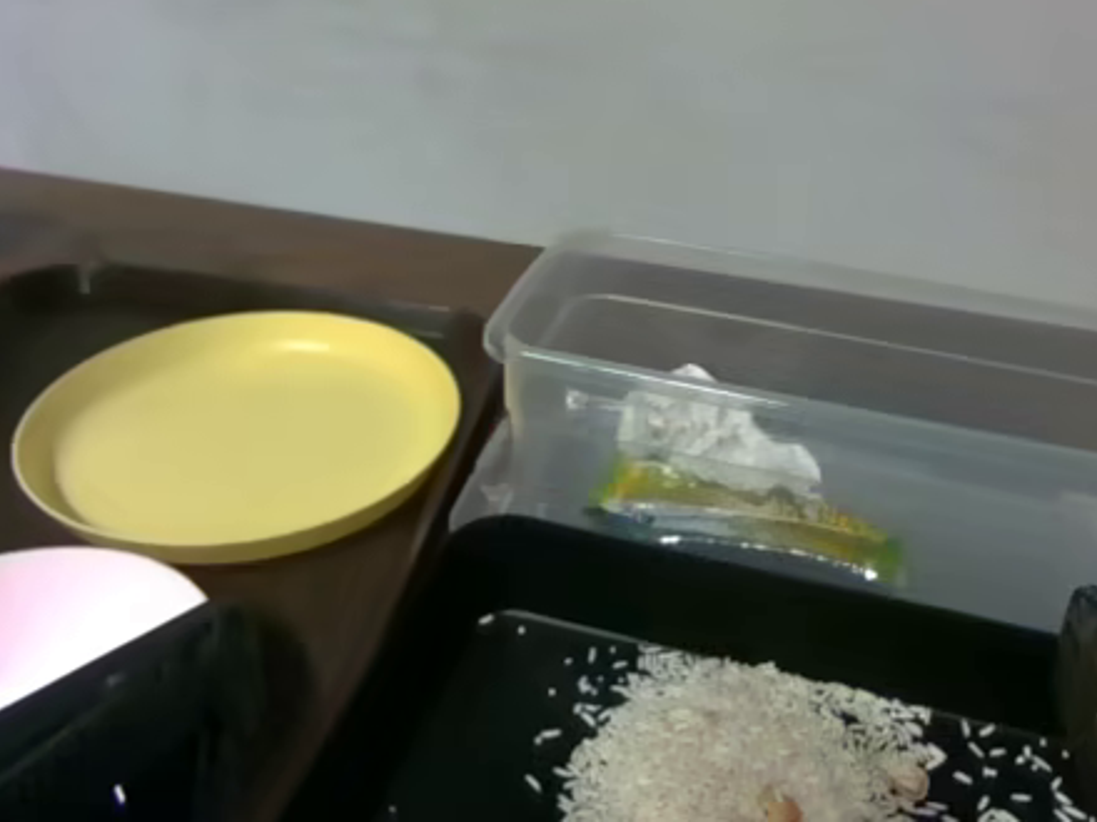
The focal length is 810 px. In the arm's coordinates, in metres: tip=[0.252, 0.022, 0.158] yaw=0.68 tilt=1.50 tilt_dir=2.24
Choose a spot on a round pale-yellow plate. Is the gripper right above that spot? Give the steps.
Round pale-yellow plate: pixel (245, 432)
Going straight down, the gripper lands: below the picture
Error right in the picture ≈ -0.177 m
Error up in the picture ≈ 0.252 m
Picture right, in the arm's axes = (cos(yaw), sin(yaw)) = (cos(0.68), sin(0.68)) = (0.778, 0.629)
Picture up, in the arm's axes = (-sin(yaw), cos(yaw)) = (-0.629, 0.778)
Move = error right × picture right + error up × picture up = -0.177 × (0.778, 0.629) + 0.252 × (-0.629, 0.778) = (-0.296, 0.085) m
New position = tip + move = (0.252, 0.022) + (-0.296, 0.085) = (-0.044, 0.107) m
Distance to move = √((-0.296)² + 0.085²) = 0.308 m
Lined up (within 0.02 m)? 0.308 ≥ 0.02, so no
